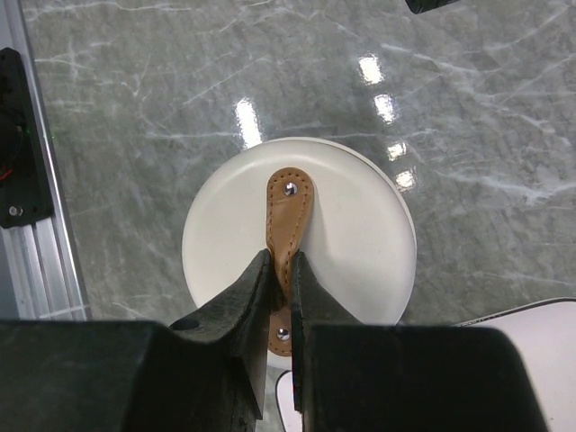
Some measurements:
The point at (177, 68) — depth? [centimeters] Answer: about 35.6 cm
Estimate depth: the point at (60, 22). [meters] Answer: about 0.394 m
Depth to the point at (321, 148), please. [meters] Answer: about 0.151 m
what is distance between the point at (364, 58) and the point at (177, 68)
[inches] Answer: about 7.3 in
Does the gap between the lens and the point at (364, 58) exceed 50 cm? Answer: no
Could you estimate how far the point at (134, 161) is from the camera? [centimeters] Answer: about 36.8 cm
